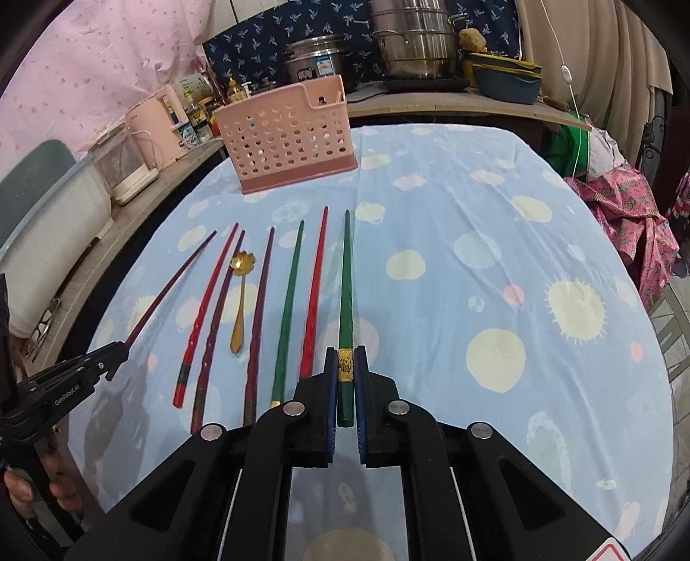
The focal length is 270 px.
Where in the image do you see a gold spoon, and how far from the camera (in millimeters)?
[238,334], 208 millimeters

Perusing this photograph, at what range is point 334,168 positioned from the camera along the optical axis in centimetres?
36.2

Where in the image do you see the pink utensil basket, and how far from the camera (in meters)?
(284,138), 0.319 meters

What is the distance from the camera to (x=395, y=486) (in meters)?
0.119

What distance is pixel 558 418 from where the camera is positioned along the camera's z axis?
0.380ft

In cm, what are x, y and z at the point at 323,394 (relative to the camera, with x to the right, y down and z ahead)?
(-0.7, 3.3, 8.0)

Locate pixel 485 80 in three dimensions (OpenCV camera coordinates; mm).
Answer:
(404, -609, 517)

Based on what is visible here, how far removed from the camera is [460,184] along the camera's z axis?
0.956ft

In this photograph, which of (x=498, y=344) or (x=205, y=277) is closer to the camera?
(x=498, y=344)

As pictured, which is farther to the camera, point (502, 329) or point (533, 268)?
point (533, 268)

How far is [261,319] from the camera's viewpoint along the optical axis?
0.215m

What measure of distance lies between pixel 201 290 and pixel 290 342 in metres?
0.134

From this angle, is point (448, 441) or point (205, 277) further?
point (205, 277)

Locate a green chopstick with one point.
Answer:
[345,294]

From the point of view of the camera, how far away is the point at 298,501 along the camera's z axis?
12.0cm

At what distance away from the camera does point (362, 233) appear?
26.0 centimetres

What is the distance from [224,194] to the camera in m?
0.393

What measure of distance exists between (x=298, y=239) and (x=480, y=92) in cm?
80.9

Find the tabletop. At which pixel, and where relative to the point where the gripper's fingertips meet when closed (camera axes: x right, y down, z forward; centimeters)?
(474, 215), offset (13.1, -11.4, 11.9)

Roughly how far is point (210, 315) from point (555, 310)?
30.1cm

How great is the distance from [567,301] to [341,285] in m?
0.194
